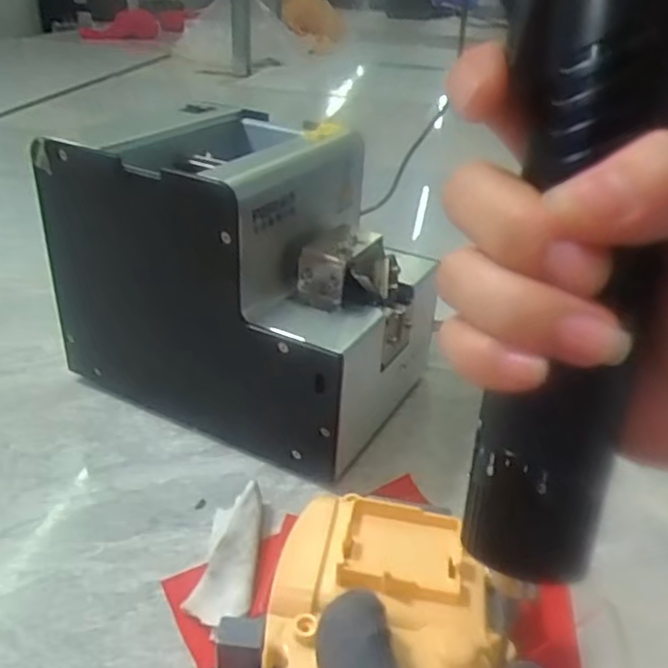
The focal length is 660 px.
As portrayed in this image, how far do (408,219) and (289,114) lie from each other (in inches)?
37.28

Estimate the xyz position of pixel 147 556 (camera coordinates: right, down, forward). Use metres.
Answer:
(-0.083, 0.099, 0.291)

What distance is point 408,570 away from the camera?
22.0 centimetres

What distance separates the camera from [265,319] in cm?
31.2

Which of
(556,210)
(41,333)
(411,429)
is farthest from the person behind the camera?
(41,333)

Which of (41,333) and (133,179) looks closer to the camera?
(133,179)

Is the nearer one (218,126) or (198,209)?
(198,209)

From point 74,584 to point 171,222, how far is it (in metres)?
0.164

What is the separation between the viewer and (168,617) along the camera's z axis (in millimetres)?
265

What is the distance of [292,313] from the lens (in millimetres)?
320

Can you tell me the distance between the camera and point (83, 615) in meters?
0.265

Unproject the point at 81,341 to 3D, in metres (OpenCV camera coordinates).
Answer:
(-0.146, 0.004, 0.381)

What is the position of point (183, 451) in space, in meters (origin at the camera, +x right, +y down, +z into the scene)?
(-0.080, 0.063, 0.351)

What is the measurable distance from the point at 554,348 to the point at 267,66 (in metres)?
1.470

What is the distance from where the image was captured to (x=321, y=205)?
359mm

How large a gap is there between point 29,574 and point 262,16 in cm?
128.8

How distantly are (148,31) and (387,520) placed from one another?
6.544ft

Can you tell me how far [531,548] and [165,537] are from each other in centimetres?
19.4

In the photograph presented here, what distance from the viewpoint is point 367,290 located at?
1.101ft

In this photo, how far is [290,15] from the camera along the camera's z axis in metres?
1.716

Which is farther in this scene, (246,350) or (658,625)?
(246,350)

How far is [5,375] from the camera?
1.333 ft

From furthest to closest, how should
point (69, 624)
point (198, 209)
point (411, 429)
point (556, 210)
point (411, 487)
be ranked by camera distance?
1. point (411, 429)
2. point (411, 487)
3. point (198, 209)
4. point (69, 624)
5. point (556, 210)
